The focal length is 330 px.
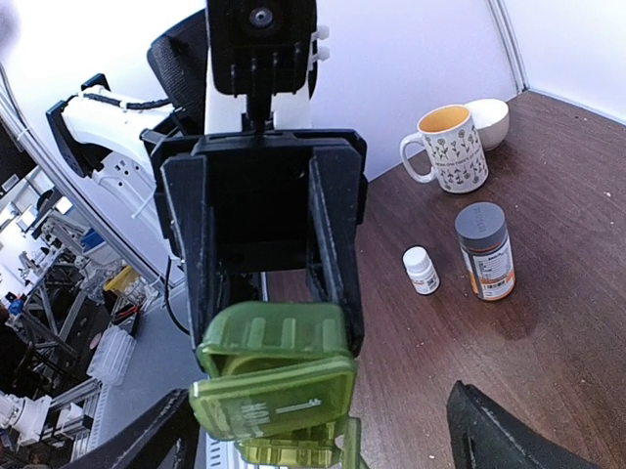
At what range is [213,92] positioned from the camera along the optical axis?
0.445ft

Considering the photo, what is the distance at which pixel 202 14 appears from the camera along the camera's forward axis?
0.514ft

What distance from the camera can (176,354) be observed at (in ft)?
1.868

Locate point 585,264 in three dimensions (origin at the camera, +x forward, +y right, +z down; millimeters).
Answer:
(297, 310, 37)

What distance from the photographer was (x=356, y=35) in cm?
56.3

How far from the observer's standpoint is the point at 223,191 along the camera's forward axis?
136 mm

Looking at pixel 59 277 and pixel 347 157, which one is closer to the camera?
pixel 347 157

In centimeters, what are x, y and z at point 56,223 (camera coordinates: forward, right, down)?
(103.7, -104.1, -3.5)

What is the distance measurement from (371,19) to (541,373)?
0.636 m

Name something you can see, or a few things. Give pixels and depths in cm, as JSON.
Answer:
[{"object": "flowered mug", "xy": [449, 147], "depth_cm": 43.8}, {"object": "green pill box", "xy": [275, 375], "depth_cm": 7.3}, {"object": "white bowl", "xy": [488, 119], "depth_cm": 52.6}, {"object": "small white bottle", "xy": [421, 269], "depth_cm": 37.5}, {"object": "grey-capped bottle", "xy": [486, 249], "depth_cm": 28.9}]

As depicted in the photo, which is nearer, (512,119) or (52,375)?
(512,119)

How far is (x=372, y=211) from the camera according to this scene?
1.927 feet

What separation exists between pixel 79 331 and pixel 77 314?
0.723ft

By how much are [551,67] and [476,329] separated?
596mm

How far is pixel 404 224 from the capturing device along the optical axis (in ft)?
1.700

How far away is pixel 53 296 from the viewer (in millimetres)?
3055

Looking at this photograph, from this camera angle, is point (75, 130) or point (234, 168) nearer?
point (234, 168)

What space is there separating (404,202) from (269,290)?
280 millimetres
